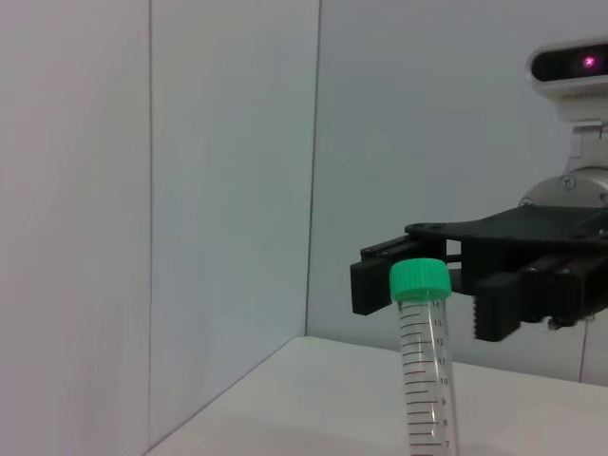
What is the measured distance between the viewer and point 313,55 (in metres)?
0.82

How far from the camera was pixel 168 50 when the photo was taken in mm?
506

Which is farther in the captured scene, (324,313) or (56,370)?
(324,313)

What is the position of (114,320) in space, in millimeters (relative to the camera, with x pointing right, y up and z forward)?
(-150, -74, 478)

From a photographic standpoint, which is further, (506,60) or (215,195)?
(506,60)

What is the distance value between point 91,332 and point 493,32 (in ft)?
2.01

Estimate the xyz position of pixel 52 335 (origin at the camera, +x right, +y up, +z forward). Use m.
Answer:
(-0.175, -0.076, 0.417)

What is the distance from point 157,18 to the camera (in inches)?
19.20

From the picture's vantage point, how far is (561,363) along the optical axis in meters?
0.78

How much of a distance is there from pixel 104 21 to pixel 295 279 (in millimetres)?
493

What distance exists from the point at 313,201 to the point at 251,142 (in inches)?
8.93

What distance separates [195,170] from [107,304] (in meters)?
0.16

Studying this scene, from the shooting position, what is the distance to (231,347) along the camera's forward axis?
2.219 feet

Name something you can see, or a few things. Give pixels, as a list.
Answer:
- green cap (419, 279)

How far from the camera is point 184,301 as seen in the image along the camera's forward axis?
0.57 meters

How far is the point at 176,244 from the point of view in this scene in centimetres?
55.0

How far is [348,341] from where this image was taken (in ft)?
2.89

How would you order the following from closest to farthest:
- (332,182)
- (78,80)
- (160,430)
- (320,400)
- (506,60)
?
(78,80), (160,430), (320,400), (506,60), (332,182)
